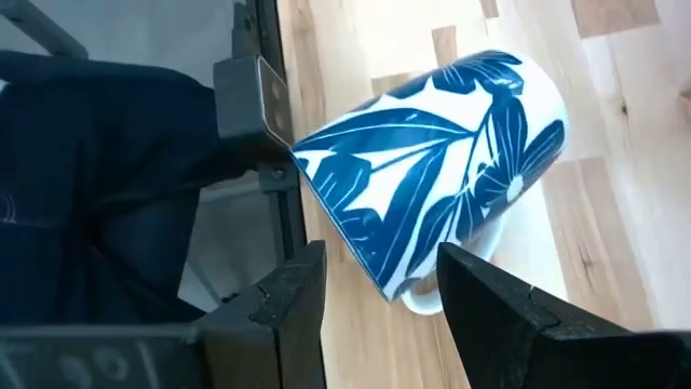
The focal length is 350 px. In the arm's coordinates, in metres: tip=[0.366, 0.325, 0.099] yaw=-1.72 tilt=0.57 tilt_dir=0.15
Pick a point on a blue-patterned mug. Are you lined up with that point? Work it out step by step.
Blue-patterned mug: pixel (418, 166)
Spot straight below the gripper: (387, 256)
Gap right in the image ≈ 0.011 m
Gap up in the image ≈ 0.030 m
Image right, in the arm's axes = (cos(yaw), sin(yaw)) = (cos(-1.72), sin(-1.72)) = (-0.149, -0.989)
Image up, in the arm's axes = (-sin(yaw), cos(yaw)) = (0.989, -0.149)
Move = gap right · image right + gap up · image up = 0.011 · (-0.149, -0.989) + 0.030 · (0.989, -0.149) = (0.028, -0.015) m
Target = tip + move = (0.366, 0.325) + (0.028, -0.015) = (0.394, 0.310) m
Distance to move = √(0.028² + (-0.015)²) = 0.032 m
Lined up (within 0.02 m)? 0.032 ≥ 0.02, so no
